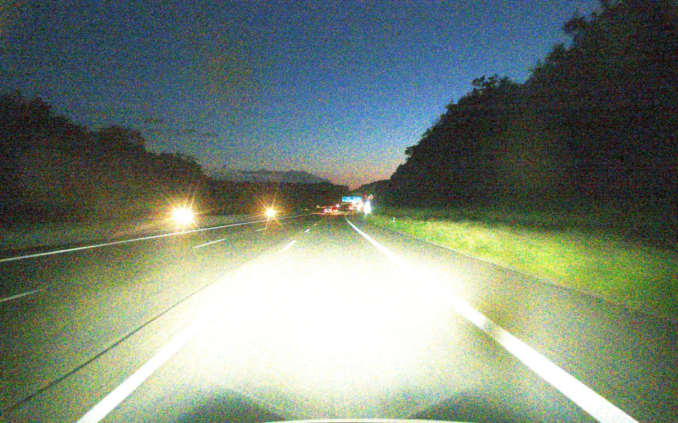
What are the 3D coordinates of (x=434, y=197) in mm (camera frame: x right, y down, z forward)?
(9278, -1071, 59036)

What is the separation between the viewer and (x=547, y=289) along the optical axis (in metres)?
11.6

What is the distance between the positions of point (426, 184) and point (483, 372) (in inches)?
2939

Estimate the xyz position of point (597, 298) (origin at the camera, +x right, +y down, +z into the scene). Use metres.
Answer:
(4.62, 1.57, 10.41)

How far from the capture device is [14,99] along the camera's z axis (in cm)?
6474

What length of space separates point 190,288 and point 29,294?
2735 millimetres

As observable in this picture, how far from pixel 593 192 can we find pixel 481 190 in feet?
90.5

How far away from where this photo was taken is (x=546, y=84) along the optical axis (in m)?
59.1

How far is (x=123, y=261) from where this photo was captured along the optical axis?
16316mm

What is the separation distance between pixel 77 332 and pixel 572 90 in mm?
51995

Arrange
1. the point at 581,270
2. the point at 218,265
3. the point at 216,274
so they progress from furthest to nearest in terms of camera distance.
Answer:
1. the point at 218,265
2. the point at 216,274
3. the point at 581,270

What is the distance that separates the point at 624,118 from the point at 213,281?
1259 inches

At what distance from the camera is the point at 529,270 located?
48.7 ft

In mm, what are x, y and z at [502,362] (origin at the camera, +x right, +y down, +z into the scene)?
(1640, 1532, 5913)

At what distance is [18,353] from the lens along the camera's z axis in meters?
5.93

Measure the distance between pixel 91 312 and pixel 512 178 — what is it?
42.7 metres

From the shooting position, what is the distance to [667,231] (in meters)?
15.6

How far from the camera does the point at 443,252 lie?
70.0 ft

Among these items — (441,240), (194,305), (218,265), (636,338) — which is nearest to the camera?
(636,338)

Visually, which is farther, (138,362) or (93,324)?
(93,324)

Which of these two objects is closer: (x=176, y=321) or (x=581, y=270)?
(x=176, y=321)

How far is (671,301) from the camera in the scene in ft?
29.2

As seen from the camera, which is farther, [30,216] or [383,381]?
[30,216]
